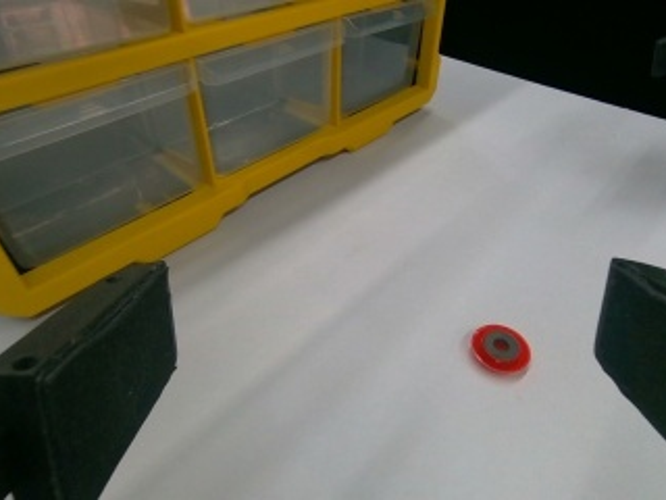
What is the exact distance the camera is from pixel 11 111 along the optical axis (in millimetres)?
192

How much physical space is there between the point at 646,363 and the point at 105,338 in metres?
0.09

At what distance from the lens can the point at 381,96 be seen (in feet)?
1.33

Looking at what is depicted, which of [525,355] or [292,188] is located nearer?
[525,355]

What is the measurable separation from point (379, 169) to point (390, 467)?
23.5cm

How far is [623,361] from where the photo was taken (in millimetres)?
84

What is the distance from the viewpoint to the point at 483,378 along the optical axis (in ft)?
0.72

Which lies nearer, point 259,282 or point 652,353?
point 652,353

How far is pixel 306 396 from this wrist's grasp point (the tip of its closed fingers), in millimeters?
118

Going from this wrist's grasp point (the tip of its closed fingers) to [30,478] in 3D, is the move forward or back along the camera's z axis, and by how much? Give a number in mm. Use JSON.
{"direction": "back", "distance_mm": 55}

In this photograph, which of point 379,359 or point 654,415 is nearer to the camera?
point 654,415

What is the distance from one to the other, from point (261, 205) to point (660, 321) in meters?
0.28

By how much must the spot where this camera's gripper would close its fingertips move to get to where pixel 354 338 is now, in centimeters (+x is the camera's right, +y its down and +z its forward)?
(0.1, 3.9, 12.4)

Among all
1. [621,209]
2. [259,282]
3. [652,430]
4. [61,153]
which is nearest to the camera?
[652,430]

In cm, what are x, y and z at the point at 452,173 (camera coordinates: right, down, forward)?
(9.6, -6.1, 36.2)

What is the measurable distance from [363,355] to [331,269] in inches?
2.53

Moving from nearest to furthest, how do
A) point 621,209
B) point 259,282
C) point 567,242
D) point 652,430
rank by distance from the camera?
point 652,430 < point 259,282 < point 567,242 < point 621,209

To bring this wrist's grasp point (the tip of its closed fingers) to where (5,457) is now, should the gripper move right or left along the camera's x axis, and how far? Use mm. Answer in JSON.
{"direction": "left", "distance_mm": 52}

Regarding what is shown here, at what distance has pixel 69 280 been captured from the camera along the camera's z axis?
0.783 ft

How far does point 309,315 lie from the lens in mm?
248

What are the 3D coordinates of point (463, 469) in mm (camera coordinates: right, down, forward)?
(54, 91, 187)

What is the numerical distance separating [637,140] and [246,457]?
429 mm

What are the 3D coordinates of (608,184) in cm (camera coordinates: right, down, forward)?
(21.8, -5.2, 35.3)

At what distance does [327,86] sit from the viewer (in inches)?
13.51

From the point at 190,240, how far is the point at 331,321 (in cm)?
11.0

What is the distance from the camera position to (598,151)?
1.297 feet

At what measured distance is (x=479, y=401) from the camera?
0.21m
